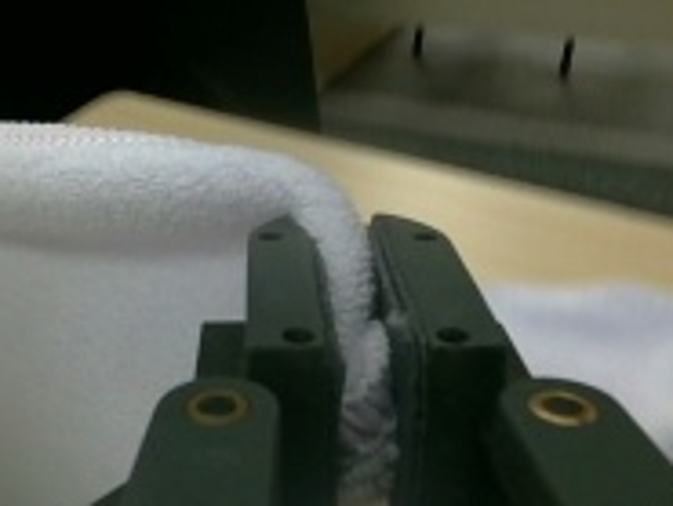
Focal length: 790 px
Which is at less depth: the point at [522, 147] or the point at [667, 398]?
the point at [667, 398]
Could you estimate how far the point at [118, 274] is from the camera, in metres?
0.130 m
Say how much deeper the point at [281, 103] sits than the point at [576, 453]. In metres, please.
1.460 m
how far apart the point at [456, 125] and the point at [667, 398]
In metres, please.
1.506 m
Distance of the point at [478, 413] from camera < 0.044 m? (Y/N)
N
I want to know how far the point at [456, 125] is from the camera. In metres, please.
1.811 m
